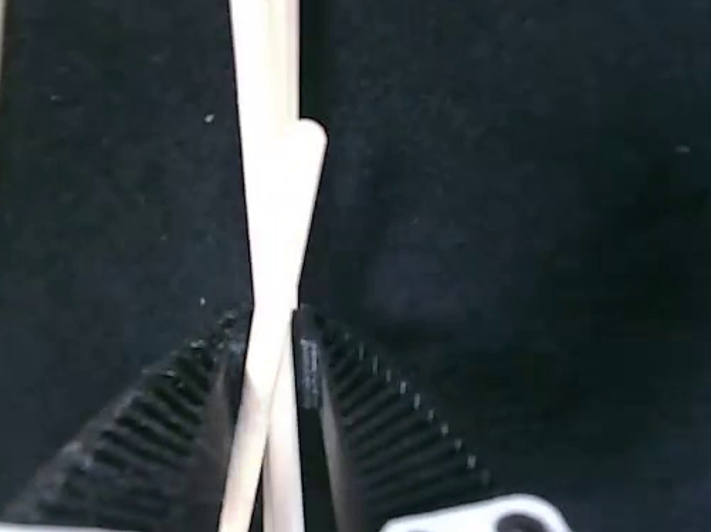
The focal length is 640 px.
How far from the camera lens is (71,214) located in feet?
0.386

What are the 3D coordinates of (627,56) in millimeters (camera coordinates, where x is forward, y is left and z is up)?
(118, -49, 38)

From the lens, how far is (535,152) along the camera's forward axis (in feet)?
0.402

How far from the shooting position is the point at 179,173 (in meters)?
0.117

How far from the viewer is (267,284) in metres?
0.126

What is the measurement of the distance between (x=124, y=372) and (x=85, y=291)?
0.019 metres

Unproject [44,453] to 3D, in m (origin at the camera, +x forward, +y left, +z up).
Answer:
(0.134, 0.065, -0.039)

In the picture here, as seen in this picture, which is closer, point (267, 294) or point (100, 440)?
point (100, 440)

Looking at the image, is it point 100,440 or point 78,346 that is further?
point 78,346

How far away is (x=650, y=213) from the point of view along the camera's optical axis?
129mm

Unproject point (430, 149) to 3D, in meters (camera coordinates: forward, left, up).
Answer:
(0.120, -0.014, 0.022)

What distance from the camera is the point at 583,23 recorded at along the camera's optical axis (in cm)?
11.5

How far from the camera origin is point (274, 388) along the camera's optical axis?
0.129 meters

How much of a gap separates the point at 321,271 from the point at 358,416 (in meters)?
0.034

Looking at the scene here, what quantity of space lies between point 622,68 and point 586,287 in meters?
0.043

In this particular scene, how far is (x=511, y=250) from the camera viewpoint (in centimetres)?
12.9

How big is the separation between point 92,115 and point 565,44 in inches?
3.36

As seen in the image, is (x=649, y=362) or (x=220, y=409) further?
(x=649, y=362)

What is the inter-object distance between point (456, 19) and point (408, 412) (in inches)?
2.66

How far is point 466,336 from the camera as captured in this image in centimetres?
13.5

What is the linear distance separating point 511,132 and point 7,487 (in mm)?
127
